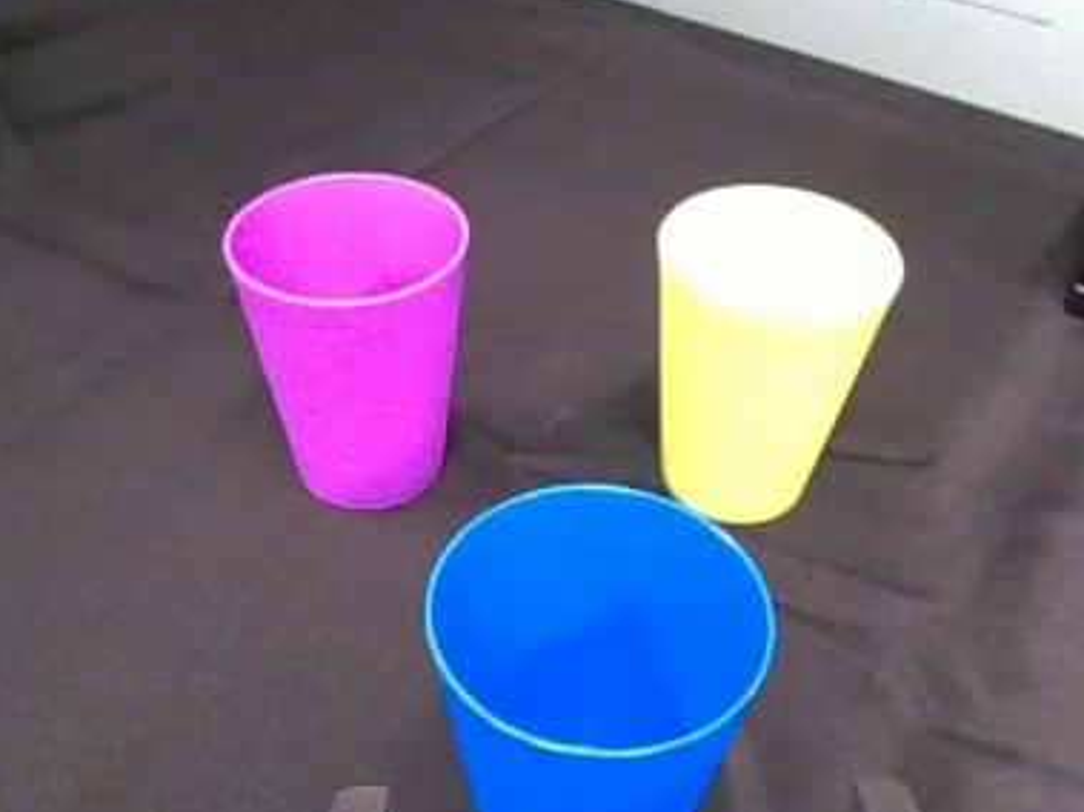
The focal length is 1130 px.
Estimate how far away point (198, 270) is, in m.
0.424
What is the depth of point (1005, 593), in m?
0.320
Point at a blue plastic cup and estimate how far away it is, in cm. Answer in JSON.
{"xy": [596, 704], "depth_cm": 26.8}
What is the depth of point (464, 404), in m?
0.373
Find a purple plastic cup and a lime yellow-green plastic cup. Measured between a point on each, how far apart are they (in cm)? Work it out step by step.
Purple plastic cup: pixel (353, 338), depth ≈ 27.9 cm
Lime yellow-green plastic cup: pixel (773, 350), depth ≈ 27.9 cm
Difference across the image ≈ 10.4 cm
Depth difference = 27.9 - 27.9 = 0.0 cm
Total distance = sqrt(difference across the image^2 + depth difference^2) = sqrt(10.4^2 + 0.0^2) = 10.4 cm
